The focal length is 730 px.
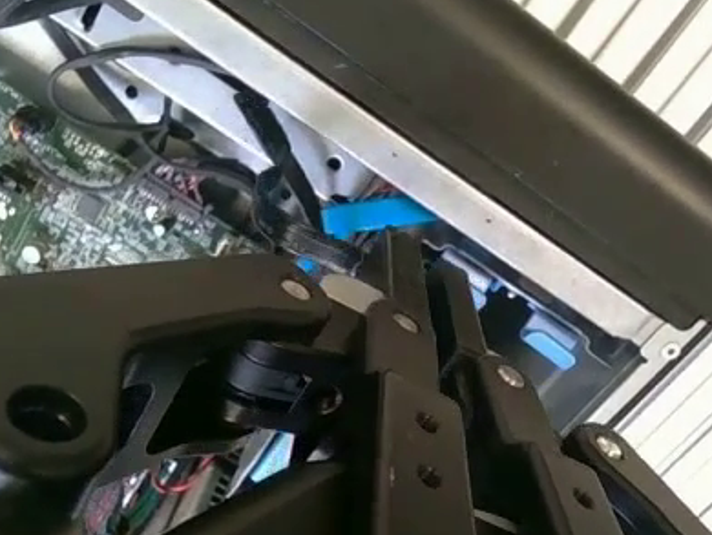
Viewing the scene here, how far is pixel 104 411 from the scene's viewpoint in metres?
0.073

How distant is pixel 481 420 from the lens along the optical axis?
115mm

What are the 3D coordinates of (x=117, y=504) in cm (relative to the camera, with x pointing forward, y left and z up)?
(34.5, 11.4, -11.4)

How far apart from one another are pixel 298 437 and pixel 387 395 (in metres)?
0.023

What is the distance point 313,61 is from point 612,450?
105 millimetres

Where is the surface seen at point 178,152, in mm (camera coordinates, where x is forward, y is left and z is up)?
(329, 79, 51)

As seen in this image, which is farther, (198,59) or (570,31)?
(570,31)

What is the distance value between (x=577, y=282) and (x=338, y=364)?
9.3 cm

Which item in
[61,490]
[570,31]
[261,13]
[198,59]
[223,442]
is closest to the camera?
[61,490]

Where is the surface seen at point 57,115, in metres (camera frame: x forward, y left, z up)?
(0.332, 0.133, 0.067)

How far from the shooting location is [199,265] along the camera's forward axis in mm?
106

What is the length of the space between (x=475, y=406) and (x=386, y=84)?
0.266ft

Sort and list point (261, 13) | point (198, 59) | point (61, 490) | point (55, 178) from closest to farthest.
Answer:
point (61, 490)
point (261, 13)
point (198, 59)
point (55, 178)

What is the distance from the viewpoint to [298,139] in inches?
9.64

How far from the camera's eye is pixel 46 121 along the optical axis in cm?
32.9

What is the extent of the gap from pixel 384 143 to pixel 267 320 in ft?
0.265

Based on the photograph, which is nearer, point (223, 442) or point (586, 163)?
point (223, 442)

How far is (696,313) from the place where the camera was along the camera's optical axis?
180mm

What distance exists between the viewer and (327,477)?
0.286 ft

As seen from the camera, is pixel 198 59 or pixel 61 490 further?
pixel 198 59

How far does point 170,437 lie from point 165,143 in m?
0.246

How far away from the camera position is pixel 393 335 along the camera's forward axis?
0.379 ft

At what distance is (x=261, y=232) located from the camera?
13.35 inches
